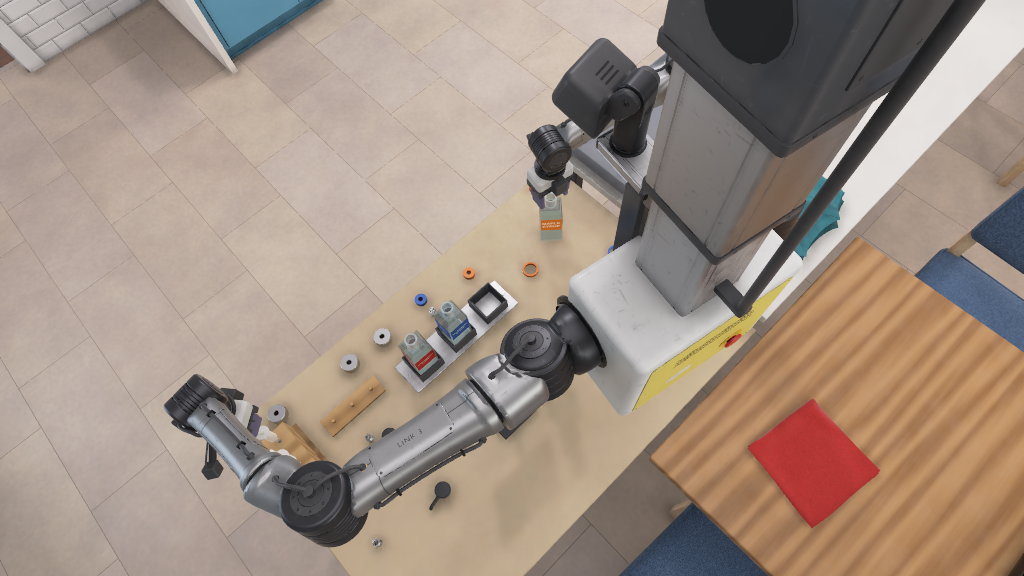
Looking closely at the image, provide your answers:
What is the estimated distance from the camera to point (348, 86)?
2.86 metres

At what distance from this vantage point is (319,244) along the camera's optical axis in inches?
98.82

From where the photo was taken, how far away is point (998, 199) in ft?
7.92

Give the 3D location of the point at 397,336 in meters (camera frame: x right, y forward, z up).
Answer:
(-0.285, 1.514, -0.121)

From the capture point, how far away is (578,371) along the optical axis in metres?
0.94

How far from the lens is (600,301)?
0.86 meters

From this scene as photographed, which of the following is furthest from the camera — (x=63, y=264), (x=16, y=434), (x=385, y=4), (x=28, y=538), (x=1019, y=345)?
(x=385, y=4)

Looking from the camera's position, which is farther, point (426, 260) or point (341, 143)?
point (341, 143)

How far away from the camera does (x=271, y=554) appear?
202.2 cm

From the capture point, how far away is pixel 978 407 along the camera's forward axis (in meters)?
1.37

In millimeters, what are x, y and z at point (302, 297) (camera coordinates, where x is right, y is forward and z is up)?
(-830, 2413, -38)

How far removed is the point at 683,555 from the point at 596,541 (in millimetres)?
521

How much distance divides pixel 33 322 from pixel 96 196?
599mm

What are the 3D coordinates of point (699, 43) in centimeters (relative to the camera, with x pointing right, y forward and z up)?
(14.7, 47.8, 19.2)

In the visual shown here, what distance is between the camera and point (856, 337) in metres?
1.45

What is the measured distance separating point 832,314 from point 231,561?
1.98m

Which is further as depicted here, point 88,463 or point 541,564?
point 88,463

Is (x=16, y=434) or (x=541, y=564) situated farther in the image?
(x=16, y=434)

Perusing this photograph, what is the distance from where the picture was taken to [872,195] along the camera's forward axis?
1.54 meters

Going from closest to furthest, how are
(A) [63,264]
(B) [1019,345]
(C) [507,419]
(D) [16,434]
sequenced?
(C) [507,419] → (B) [1019,345] → (D) [16,434] → (A) [63,264]

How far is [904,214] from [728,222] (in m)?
2.27

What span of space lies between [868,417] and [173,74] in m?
3.21

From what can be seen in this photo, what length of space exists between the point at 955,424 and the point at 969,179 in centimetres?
158.6
